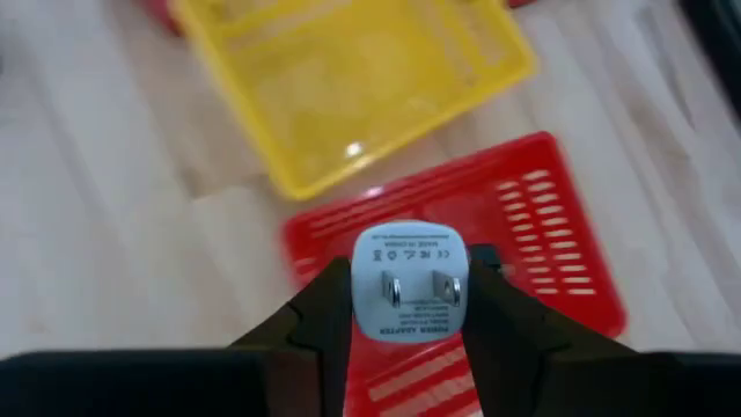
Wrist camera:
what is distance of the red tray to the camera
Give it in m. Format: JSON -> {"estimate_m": 0.219}
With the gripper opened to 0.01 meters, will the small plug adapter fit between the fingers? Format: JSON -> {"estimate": false}
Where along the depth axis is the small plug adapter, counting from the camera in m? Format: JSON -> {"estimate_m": 0.091}
